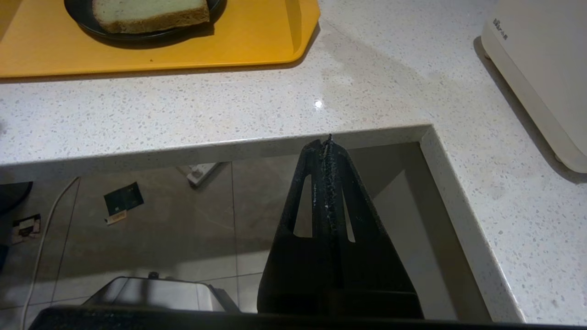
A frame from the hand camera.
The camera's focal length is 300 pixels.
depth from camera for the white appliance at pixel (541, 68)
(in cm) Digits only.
30.8

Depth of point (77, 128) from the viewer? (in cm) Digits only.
30.6

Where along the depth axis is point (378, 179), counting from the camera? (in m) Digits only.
0.569

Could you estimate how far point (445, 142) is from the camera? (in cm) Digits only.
32.6

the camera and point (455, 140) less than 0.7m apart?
Yes

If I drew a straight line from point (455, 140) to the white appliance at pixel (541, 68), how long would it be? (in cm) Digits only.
11.3

